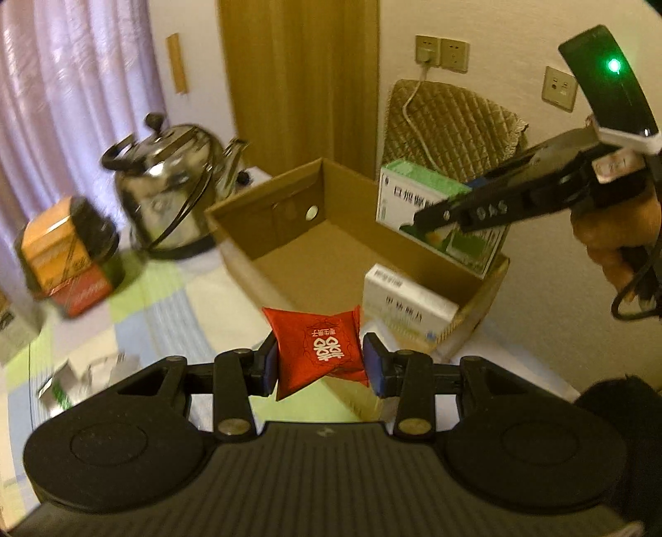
> What is the Euclidean distance between the red packet near x=318, y=349 and the white medicine box near x=408, y=301 (meters)? Reply in plain English.
0.232 meters or so.
> What is the Euclidean distance between the surface at x=406, y=77 and the surface at x=548, y=112 (meters)? Reply in plain English.
0.435 meters or so.
> What is the Euclidean distance between the surface at x=314, y=33 and the surface at x=265, y=77 (meters)? Reply in plain English.
0.187 meters or so.
> What is the Euclidean distance between the surface at x=359, y=70 and the surface at x=327, y=13 (meters)? Reply in plain English.
0.219 meters or so.
> From the camera, how far is the red packet near x=318, y=349 (meters)? Reply in plain English.
Looks like 0.138 meters.
